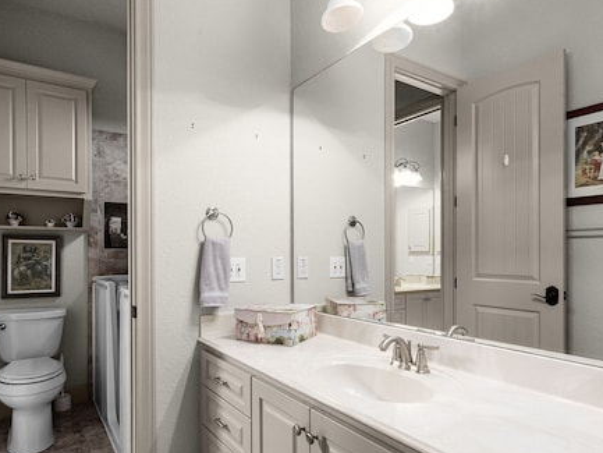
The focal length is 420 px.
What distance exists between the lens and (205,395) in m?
1.80

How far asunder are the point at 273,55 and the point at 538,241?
5.05 feet

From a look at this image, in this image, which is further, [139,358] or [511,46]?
[139,358]

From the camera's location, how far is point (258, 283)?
2.05 m

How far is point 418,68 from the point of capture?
1.62 m

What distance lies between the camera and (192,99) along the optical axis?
189 cm

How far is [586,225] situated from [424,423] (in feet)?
2.14

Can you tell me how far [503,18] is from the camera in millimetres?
1336

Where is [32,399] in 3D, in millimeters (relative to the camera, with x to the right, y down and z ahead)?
(-1479, 951, 2196)

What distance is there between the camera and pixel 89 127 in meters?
2.87

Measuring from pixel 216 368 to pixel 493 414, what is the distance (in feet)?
3.52

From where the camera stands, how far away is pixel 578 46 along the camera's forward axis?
1.16 m

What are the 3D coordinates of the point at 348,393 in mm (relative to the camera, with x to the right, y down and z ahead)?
(127, 459, 1150)

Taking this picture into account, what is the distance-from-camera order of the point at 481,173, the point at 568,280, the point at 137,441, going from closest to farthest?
the point at 568,280
the point at 481,173
the point at 137,441

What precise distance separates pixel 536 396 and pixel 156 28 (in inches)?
75.6

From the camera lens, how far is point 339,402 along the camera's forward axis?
3.52ft

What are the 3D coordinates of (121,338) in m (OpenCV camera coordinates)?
(-0.91, 0.57, 2.07)

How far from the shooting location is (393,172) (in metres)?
1.73

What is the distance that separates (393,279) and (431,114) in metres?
0.64

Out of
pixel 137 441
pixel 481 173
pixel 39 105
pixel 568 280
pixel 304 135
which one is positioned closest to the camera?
pixel 568 280

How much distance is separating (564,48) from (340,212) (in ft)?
3.44

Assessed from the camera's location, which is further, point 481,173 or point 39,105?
point 39,105

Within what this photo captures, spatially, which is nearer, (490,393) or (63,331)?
(490,393)
